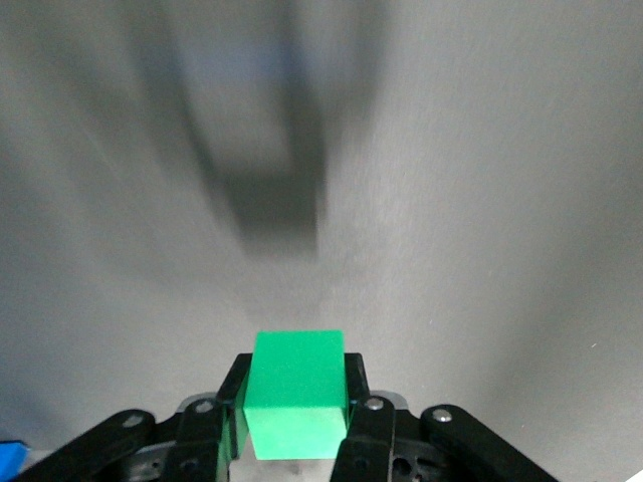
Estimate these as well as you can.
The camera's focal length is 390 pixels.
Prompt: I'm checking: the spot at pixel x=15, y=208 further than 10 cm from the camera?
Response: yes

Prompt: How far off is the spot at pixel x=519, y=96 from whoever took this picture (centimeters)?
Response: 14.6 cm

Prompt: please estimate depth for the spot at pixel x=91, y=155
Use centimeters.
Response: 16.0 cm

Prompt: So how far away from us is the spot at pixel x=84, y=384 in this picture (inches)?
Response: 10.9 in

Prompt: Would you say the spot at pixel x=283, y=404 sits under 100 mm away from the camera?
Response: no

